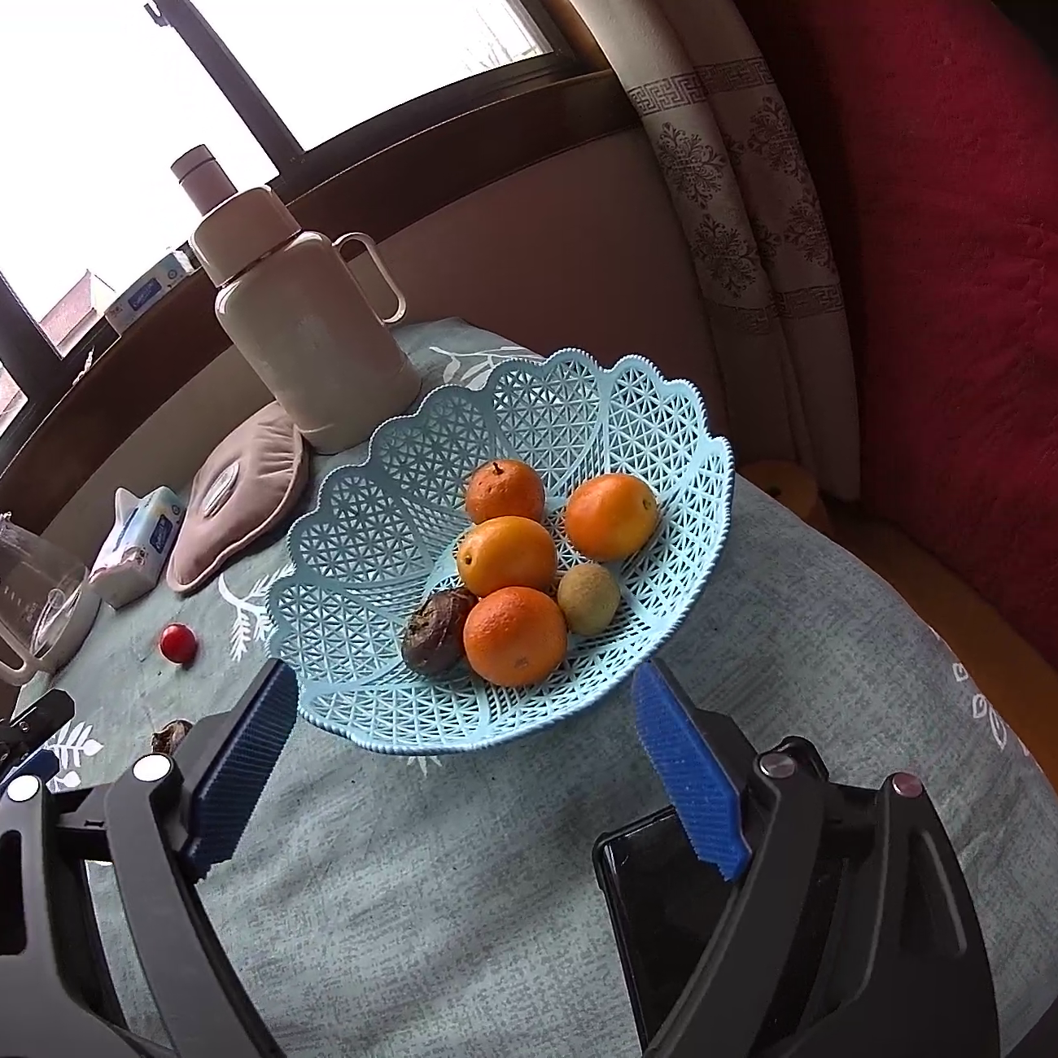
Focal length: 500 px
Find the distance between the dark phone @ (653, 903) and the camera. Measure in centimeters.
11.1 centimeters

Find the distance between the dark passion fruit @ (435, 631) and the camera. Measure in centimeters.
20.0 centimeters

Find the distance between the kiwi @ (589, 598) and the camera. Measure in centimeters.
18.6 centimeters

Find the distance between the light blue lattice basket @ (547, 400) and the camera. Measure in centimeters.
26.8 centimeters

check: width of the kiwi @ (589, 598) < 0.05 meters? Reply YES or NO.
YES

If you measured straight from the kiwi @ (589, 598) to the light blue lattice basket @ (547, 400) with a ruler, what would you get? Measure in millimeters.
128 millimeters

